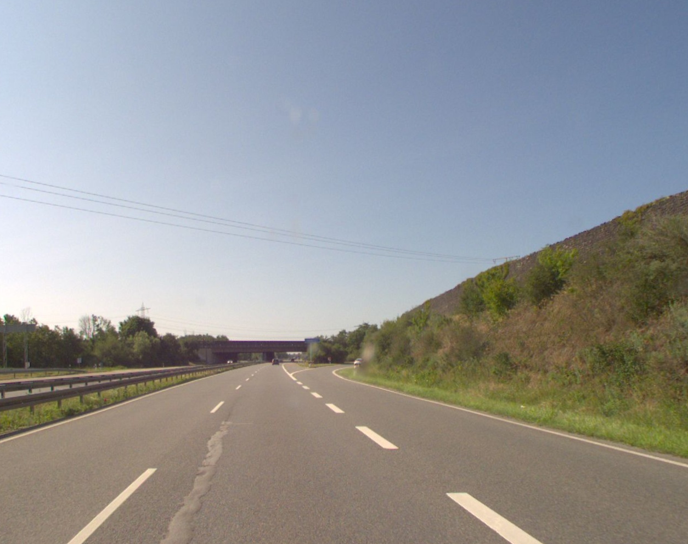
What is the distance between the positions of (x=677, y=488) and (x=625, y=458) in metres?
2.21

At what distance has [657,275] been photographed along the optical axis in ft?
57.6

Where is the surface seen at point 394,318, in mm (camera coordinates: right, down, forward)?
(5144, 5415, 61819)

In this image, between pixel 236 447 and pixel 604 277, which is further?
pixel 604 277

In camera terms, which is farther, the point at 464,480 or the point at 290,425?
the point at 290,425

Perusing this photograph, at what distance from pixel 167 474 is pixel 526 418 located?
10.0 m

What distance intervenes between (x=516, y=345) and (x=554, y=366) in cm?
534

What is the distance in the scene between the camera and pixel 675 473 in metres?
7.66

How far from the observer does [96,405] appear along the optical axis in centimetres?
1710

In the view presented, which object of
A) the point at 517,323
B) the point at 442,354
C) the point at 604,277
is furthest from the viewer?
the point at 442,354

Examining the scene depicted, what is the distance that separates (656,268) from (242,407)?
42.7 feet

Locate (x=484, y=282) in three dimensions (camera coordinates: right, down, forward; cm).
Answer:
(803, 85, 3407)

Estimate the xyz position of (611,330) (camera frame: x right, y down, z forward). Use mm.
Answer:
(8864, 2128, 19867)

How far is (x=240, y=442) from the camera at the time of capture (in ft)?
30.4

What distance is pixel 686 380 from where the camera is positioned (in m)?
14.2

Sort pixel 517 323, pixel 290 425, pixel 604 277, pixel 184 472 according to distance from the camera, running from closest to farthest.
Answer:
pixel 184 472 → pixel 290 425 → pixel 604 277 → pixel 517 323

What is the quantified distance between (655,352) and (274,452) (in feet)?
42.1

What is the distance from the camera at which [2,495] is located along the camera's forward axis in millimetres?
5190

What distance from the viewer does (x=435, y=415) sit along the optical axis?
1485 cm

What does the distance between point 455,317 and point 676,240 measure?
24.7 meters

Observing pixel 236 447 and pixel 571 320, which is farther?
pixel 571 320

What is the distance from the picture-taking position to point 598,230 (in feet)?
87.2

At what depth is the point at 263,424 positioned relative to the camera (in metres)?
12.1
